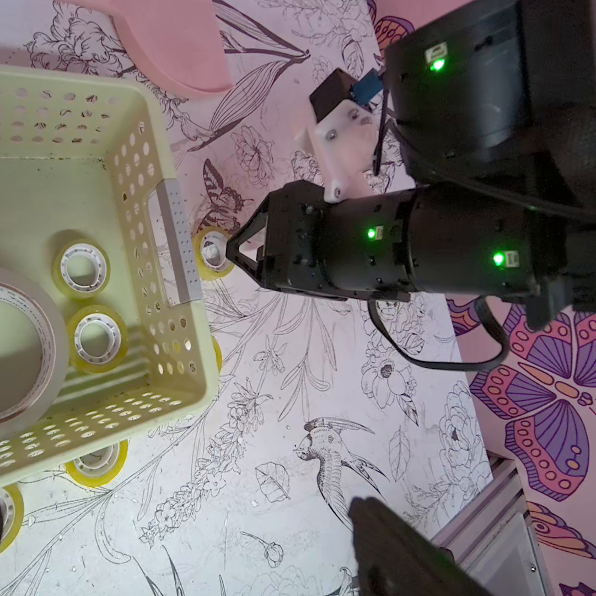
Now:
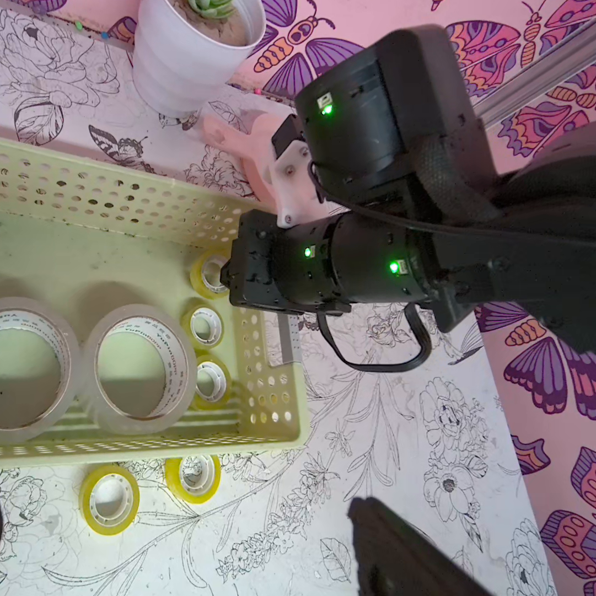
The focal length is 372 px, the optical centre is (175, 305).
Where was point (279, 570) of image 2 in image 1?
[213, 513]
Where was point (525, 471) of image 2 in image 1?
[458, 333]
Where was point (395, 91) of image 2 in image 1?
moved
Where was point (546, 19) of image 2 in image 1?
out of view
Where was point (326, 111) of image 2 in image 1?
moved
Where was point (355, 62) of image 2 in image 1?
moved
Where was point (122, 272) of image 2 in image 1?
out of view
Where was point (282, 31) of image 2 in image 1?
out of view
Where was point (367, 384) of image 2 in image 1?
hidden
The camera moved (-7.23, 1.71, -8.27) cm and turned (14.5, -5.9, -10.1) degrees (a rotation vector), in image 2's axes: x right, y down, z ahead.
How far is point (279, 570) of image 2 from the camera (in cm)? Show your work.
Same point in image 1: (213, 513)
Lens distortion: small, but non-square pixels can throw off triangulation
Estimated depth ≈ 34.9 cm
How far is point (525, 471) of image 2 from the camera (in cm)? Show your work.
Same point in image 1: (458, 333)
Lens distortion: small, but non-square pixels can throw off triangulation
Estimated depth ≈ 57.0 cm
